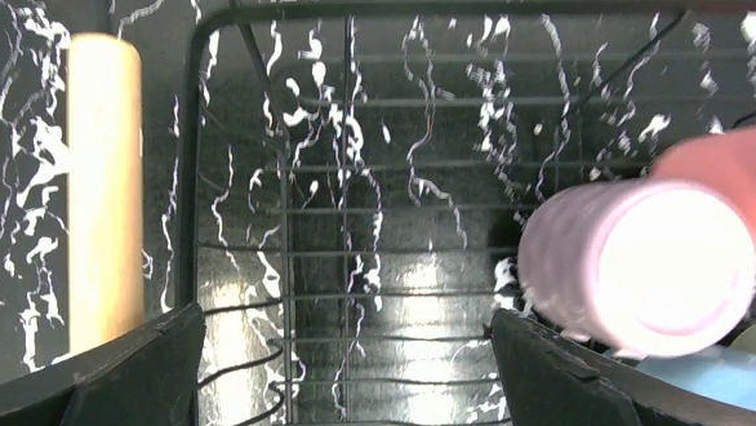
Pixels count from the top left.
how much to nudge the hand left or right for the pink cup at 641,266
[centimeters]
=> 13.1 right
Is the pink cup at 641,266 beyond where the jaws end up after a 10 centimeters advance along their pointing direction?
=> No.
